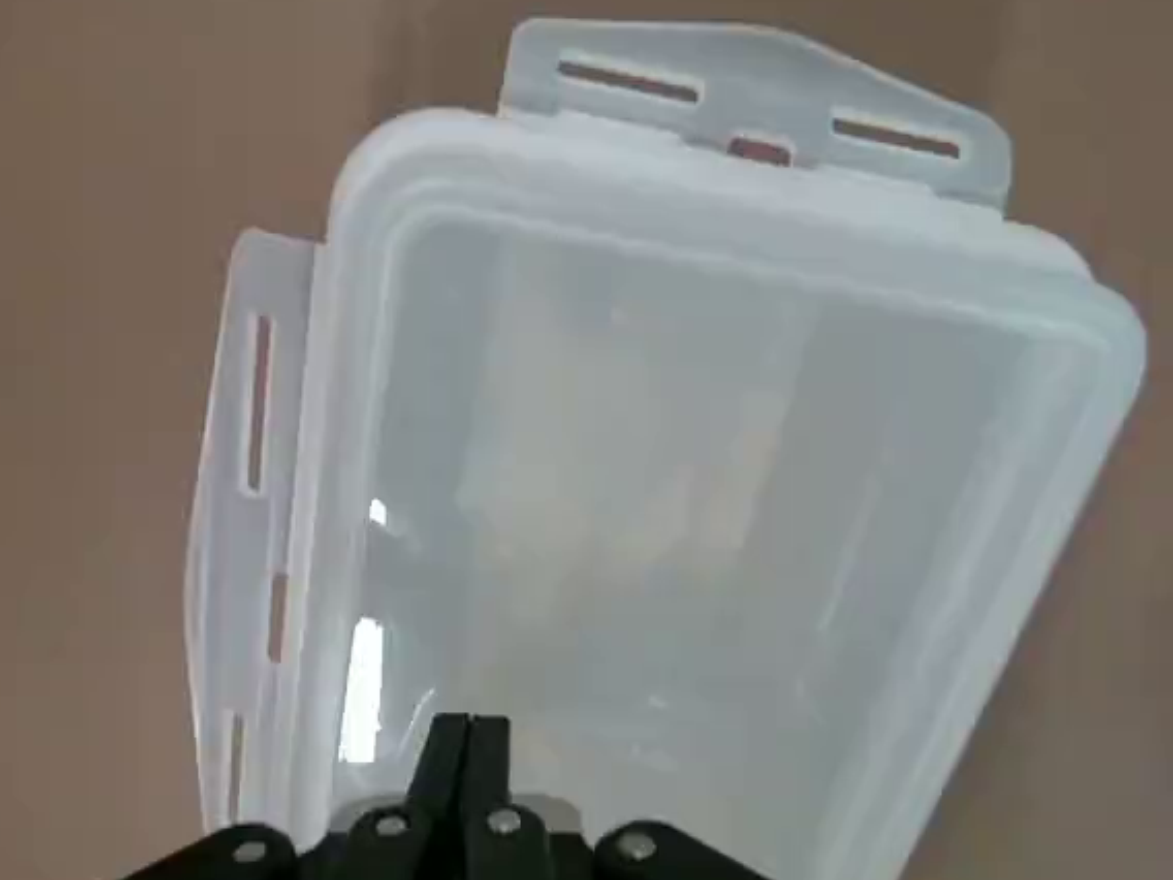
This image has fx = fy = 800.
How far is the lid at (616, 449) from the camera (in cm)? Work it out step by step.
Real size ≈ 27.9 cm
Edges: (214, 390), (1074, 516)
Size in the image = √((1074 − 214)² + (516 − 390)²) = 869 px
Depth = focal length × real size ÷ size in the image = 800 × 27.9 ÷ 869 = 25.7 cm
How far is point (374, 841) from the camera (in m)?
0.10
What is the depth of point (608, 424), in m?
0.25
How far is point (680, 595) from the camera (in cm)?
27.3
